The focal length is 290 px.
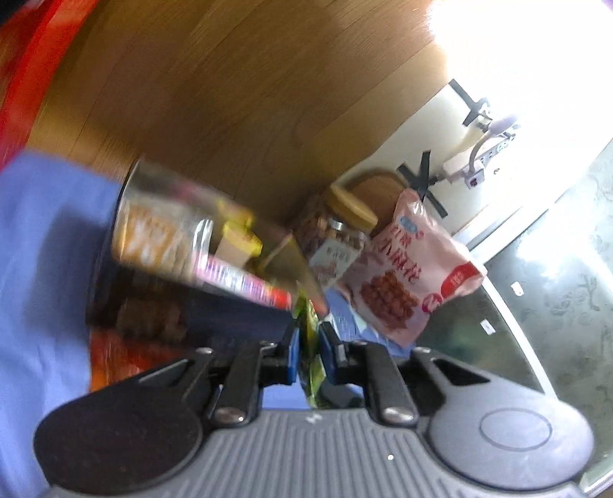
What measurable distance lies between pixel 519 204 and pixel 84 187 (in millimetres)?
843

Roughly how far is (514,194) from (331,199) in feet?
1.79

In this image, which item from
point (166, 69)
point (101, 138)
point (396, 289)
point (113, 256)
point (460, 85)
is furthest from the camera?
point (396, 289)

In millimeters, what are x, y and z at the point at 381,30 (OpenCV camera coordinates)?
(80, -277, 247)

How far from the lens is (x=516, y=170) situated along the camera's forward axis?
56.3cm

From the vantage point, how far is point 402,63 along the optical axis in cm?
29.0

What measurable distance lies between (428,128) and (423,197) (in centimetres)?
15.0

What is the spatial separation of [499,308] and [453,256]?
0.788 feet

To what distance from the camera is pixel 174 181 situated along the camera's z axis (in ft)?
0.77

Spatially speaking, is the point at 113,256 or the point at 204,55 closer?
the point at 113,256

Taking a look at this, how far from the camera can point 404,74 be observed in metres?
0.30

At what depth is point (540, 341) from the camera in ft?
1.56

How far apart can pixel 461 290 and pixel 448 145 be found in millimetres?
271

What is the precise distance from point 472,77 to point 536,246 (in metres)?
0.43

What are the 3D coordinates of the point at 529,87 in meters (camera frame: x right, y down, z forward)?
(0.420, -0.343, 0.353)

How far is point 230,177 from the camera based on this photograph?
0.37 m

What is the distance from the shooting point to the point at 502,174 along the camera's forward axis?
0.56m

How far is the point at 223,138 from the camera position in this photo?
12.46 inches

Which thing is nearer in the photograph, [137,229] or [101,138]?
[137,229]

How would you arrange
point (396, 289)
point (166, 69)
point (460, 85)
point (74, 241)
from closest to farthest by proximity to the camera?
1. point (74, 241)
2. point (166, 69)
3. point (460, 85)
4. point (396, 289)

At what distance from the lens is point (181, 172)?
1.084 feet

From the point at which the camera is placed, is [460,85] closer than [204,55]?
No

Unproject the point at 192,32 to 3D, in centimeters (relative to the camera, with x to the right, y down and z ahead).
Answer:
(-12.5, -23.8, 20.1)
